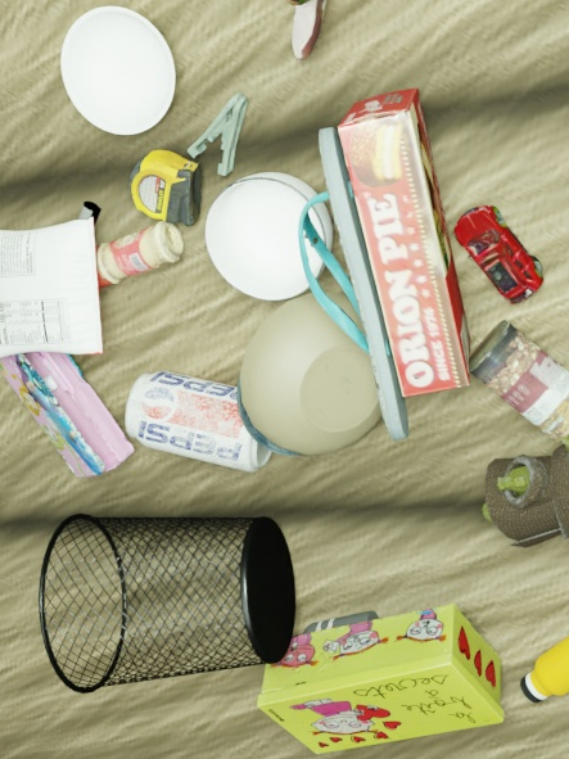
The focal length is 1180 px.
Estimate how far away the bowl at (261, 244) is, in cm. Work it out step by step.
Opposite edges: (204, 236), (334, 236)
Actual span ≈ 11.5 cm
Apparent span = 334 - 204 = 130 px
Distance from the camera = focal length × actual span / apparent span = 1180 × 11.5 / 130 = 104.4 cm
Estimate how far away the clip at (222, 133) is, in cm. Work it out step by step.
Opposite edges: (246, 96), (191, 158)
Actual span ≈ 7.4 cm
Apparent span = √((246 - 191)² + (158 - 96)²) = 83 px
Distance from the camera = focal length × actual span / apparent span = 1180 × 7.4 / 83 = 105.2 cm
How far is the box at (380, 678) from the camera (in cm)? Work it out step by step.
Opposite edges: (258, 701), (500, 659)
Actual span ≈ 24.8 cm
Apparent span = √((500 - 258)² + (701 - 659)²) = 246 px
Distance from the camera = focal length × actual span / apparent span = 1180 × 24.8 / 246 = 119.0 cm
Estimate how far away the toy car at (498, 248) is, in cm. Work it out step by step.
Opposite edges: (466, 211), (533, 294)
Actual span ≈ 9.1 cm
Apparent span = √((533 - 466)² + (294 - 211)²) = 107 px
Distance from the camera = focal length × actual span / apparent span = 1180 × 9.1 / 107 = 100.4 cm
